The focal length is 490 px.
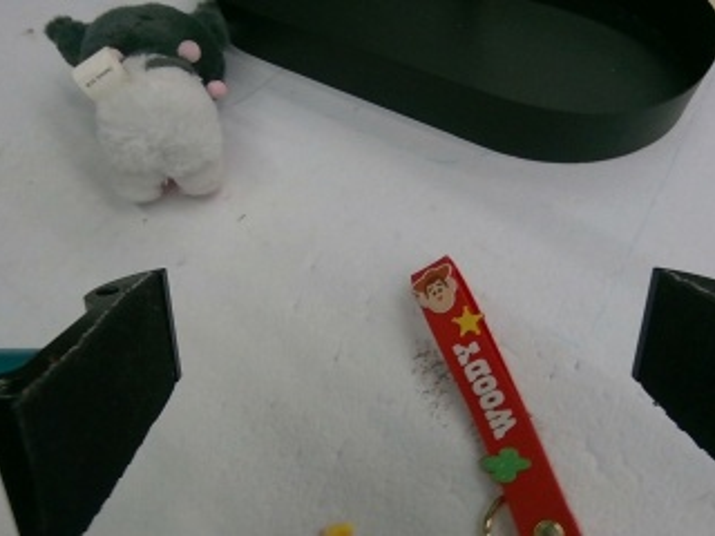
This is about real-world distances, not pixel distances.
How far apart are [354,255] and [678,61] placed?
0.214 m

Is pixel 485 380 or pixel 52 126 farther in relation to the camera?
pixel 52 126

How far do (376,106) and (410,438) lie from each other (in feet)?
0.559

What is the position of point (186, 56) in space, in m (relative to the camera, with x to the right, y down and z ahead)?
(-0.075, -0.092, 0.210)

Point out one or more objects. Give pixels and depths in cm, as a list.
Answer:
- plush toy (153, 94): 18.5 cm
- black tray (595, 123): 21.1 cm
- red strap (488, 407): 15.9 cm

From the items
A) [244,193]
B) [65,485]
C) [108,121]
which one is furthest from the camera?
[244,193]

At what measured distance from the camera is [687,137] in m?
0.238

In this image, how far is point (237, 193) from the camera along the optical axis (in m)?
0.226

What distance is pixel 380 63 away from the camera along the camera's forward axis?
0.234 meters

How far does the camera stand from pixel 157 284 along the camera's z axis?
88 mm

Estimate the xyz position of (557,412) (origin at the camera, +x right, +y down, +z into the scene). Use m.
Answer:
(0.069, 0.050, 0.167)

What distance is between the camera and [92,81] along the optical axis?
181mm

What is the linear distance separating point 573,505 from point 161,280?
0.140m

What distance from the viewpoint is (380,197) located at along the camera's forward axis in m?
0.222

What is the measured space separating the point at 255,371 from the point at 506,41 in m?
0.234

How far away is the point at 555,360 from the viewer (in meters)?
0.177

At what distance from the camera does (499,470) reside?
151 mm

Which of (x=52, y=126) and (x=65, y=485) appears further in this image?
(x=52, y=126)
